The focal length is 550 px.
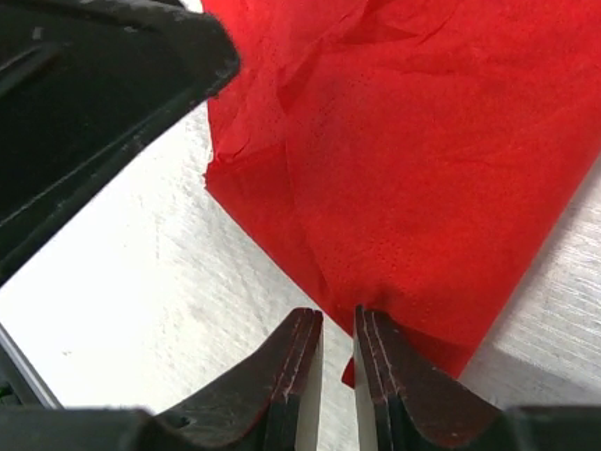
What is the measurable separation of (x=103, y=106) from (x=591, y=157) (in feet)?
0.321

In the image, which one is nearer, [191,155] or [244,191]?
[244,191]

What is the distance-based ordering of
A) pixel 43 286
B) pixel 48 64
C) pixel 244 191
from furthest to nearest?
pixel 43 286 > pixel 244 191 > pixel 48 64

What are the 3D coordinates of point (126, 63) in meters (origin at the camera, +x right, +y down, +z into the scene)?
(-0.034, -0.031, 0.109)

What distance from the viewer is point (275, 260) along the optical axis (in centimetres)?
17.5

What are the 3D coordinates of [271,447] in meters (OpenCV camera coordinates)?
(-0.003, 0.025, 0.060)

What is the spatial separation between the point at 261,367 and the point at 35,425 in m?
0.066

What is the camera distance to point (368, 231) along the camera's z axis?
148 millimetres

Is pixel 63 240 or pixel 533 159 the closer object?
pixel 533 159

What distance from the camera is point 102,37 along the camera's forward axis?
0.106 m

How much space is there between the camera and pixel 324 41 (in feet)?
0.518

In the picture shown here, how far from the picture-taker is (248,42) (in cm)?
18.7

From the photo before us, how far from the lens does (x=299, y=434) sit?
9.1cm

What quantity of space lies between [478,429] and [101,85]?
0.090 metres

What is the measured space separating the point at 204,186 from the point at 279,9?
0.212 ft

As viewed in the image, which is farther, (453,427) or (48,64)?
(48,64)

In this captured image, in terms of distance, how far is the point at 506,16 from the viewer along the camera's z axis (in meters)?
0.118

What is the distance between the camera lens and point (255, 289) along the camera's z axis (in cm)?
19.6

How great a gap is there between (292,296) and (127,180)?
0.122 m

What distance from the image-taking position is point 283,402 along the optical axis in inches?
3.23

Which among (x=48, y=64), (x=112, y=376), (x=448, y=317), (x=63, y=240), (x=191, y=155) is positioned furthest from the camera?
(x=63, y=240)

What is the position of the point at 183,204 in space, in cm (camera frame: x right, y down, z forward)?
(-4.7, -0.8, 22.8)

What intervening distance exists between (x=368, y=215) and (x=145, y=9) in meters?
0.073
